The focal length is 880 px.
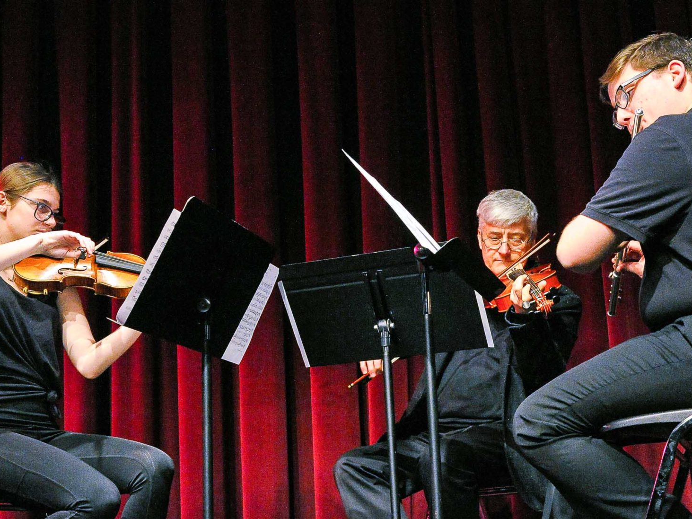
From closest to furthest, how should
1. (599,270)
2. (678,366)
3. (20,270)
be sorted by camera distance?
(678,366) < (20,270) < (599,270)

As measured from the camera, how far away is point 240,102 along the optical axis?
377 cm

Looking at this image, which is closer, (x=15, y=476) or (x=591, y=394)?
(x=591, y=394)

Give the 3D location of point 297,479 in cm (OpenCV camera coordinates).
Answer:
(-20, 88, 353)

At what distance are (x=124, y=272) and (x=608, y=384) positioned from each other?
5.38 ft

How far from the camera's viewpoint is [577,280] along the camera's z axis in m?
3.40

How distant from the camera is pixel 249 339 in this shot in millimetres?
2343

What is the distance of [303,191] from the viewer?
3731mm

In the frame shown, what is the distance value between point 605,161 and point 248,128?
1.48m

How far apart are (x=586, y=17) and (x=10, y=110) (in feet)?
8.31

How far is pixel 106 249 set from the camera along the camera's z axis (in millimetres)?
3748

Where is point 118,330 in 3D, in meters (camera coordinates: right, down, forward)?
(-0.70, 0.22, 2.69)

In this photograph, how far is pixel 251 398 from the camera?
3488 mm

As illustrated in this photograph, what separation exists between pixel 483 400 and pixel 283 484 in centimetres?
108

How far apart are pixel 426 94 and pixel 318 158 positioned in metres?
0.53

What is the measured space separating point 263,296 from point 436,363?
694 millimetres

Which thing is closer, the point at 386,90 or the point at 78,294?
the point at 78,294

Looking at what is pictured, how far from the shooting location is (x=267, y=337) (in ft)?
11.7

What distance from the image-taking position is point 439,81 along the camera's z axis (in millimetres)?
3615

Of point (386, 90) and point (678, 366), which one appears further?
point (386, 90)

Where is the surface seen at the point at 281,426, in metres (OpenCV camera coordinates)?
(-0.26, 0.67, 3.48)

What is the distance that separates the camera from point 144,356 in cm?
362

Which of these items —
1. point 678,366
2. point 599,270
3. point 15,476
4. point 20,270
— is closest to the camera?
point 678,366
